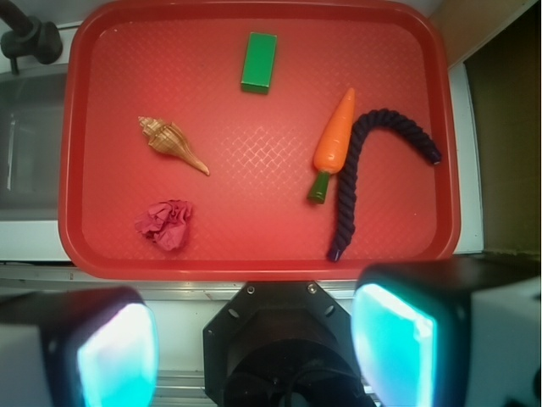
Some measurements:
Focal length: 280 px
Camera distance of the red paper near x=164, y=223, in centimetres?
24.9 centimetres
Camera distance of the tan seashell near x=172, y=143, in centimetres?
26.1 centimetres
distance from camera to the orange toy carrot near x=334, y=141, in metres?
0.271 metres
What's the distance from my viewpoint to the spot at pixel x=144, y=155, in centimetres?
28.4 centimetres
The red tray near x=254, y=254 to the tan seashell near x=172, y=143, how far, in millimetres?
134 millimetres
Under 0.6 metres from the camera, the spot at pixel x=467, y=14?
yes
